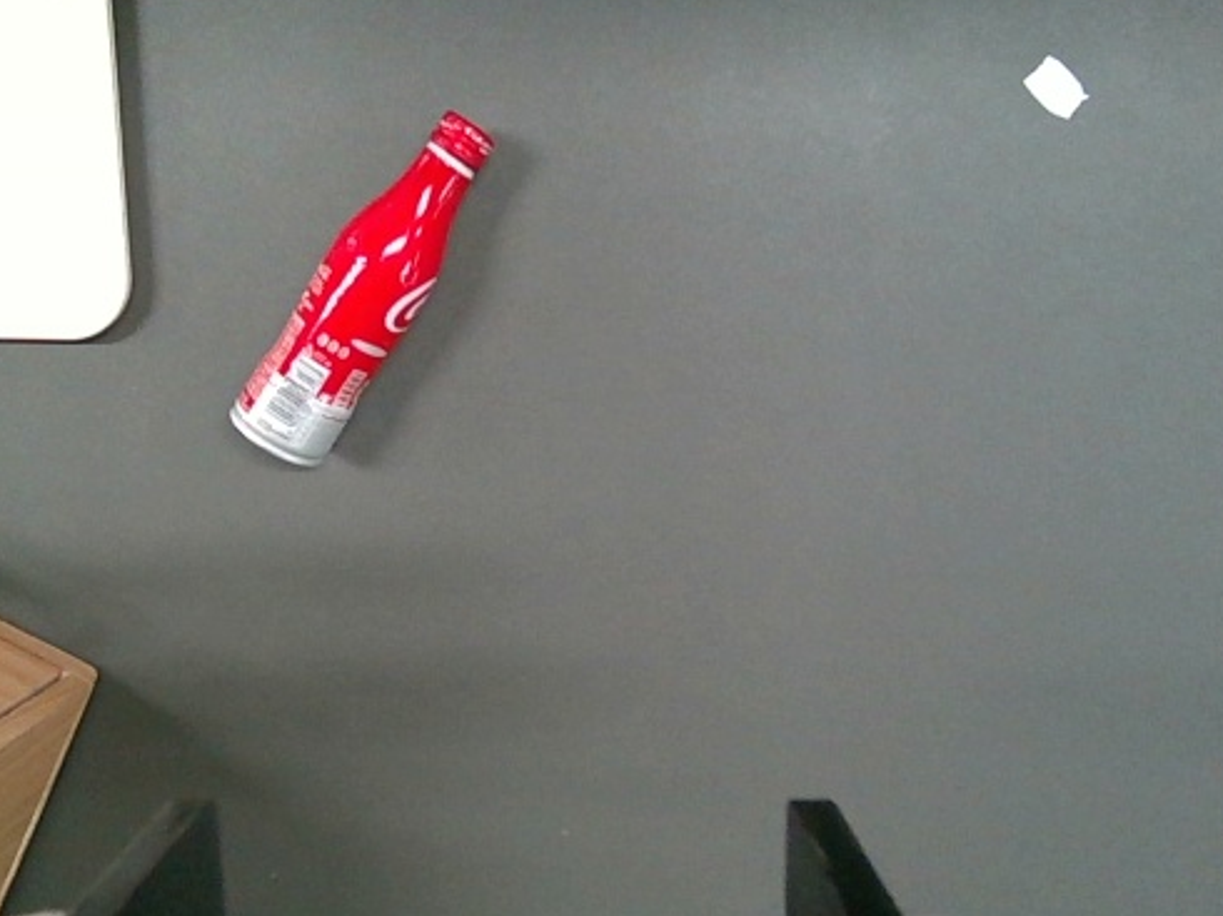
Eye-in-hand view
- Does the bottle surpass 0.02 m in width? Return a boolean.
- True
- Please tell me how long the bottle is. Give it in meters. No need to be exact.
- 0.19 m
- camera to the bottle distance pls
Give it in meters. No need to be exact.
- 0.46 m
